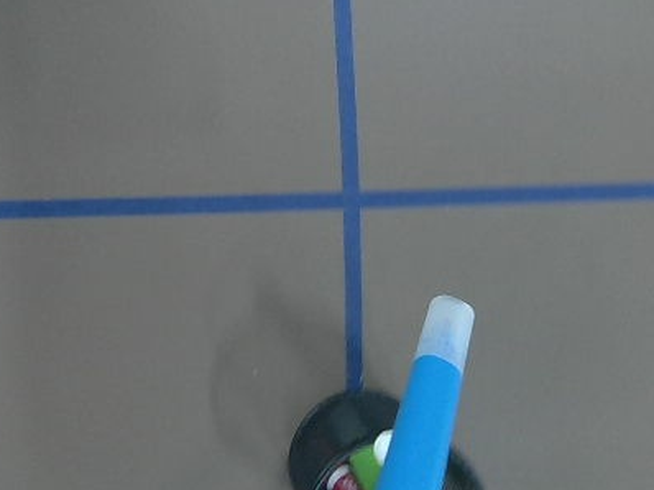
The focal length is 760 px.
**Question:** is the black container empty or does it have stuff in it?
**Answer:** it has a few colorful things in it.

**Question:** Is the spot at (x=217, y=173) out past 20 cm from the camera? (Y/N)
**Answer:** Y

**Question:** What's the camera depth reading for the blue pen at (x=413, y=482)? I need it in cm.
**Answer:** I'd say 18.5 cm.

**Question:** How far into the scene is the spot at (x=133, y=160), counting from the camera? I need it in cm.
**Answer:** The camera is 43.0 cm from the spot at (x=133, y=160).

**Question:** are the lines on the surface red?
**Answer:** no, they're blue

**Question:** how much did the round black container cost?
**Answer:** can't tell from the photo

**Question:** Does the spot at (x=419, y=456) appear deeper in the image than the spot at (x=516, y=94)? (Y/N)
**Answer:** N

